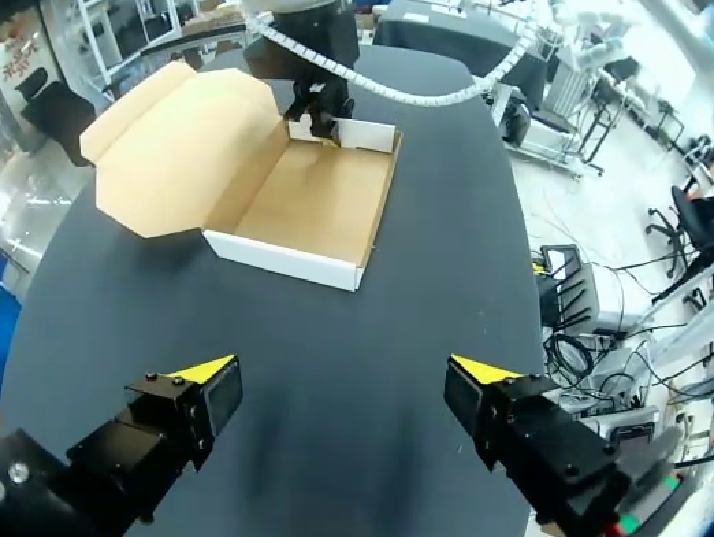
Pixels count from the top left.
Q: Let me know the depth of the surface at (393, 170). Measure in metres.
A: 0.330 metres
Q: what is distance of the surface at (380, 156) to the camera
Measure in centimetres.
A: 34.1 centimetres
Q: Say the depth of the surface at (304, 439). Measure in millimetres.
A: 193 millimetres
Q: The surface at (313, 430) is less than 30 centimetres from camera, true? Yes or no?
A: yes
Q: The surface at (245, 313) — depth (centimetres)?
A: 24.1 centimetres
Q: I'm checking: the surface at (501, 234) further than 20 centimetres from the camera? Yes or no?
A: yes
